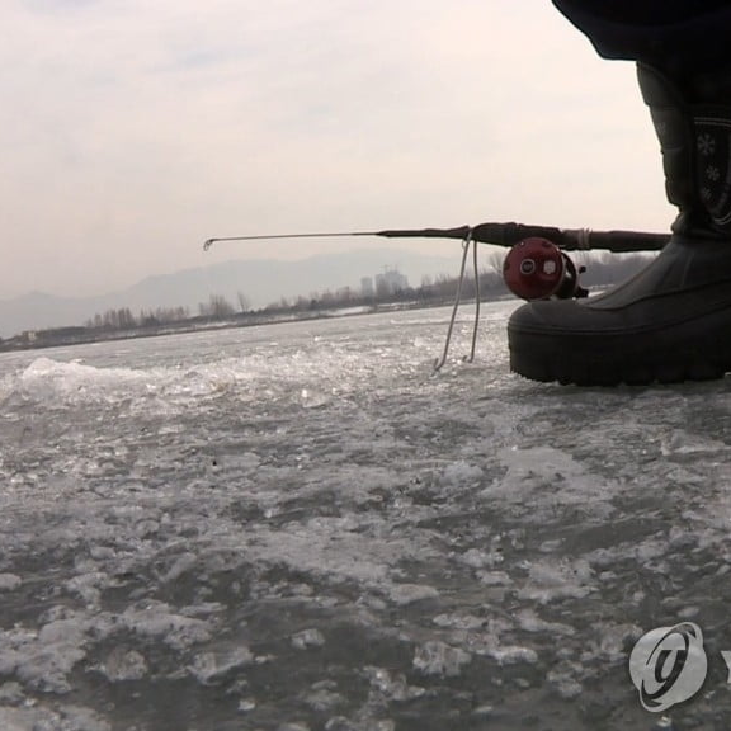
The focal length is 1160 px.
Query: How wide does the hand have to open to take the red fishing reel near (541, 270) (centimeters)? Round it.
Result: 5 centimeters
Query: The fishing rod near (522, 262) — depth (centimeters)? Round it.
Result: 106 centimeters
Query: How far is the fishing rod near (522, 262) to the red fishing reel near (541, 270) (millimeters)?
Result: 20 millimeters
